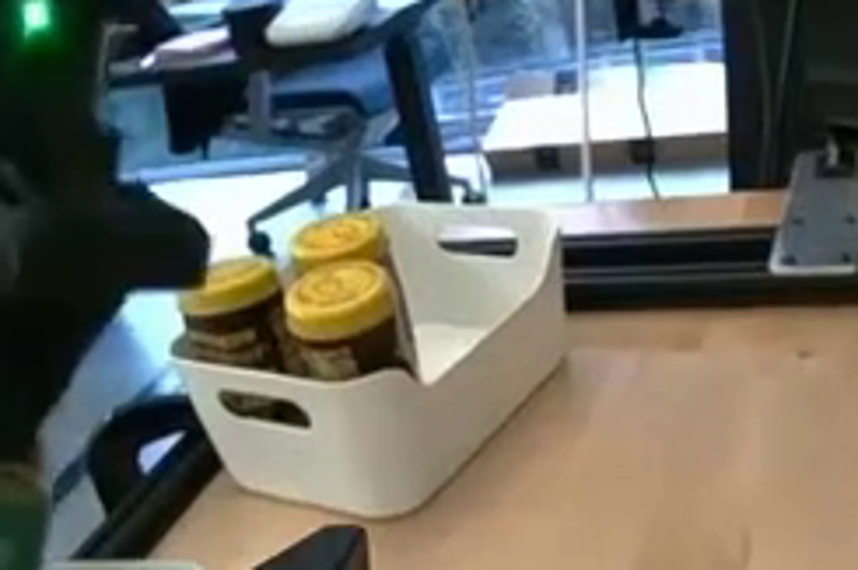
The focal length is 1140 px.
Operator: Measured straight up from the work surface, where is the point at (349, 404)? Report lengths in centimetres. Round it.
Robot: 6 cm
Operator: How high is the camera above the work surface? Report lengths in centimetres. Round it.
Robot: 32 cm
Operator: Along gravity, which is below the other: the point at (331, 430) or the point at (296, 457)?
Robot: the point at (296, 457)
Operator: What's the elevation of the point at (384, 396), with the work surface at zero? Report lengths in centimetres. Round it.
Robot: 6 cm
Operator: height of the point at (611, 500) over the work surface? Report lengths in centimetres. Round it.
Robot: 0 cm
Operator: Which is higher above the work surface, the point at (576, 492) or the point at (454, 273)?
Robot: the point at (454, 273)
